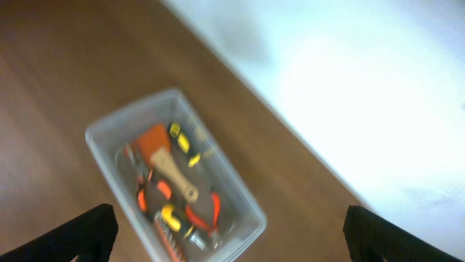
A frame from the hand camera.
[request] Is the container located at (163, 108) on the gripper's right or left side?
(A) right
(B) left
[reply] B
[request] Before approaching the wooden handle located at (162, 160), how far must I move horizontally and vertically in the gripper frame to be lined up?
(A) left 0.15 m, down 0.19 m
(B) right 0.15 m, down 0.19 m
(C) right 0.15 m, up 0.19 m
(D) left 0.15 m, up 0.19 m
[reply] A
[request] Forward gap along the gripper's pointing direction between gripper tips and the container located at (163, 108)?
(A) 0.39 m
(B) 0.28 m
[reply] A
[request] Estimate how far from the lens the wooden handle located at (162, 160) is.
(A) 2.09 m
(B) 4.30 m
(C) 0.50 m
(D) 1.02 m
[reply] C
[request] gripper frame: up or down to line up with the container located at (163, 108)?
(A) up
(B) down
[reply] B
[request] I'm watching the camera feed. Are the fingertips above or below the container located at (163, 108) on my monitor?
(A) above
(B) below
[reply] B
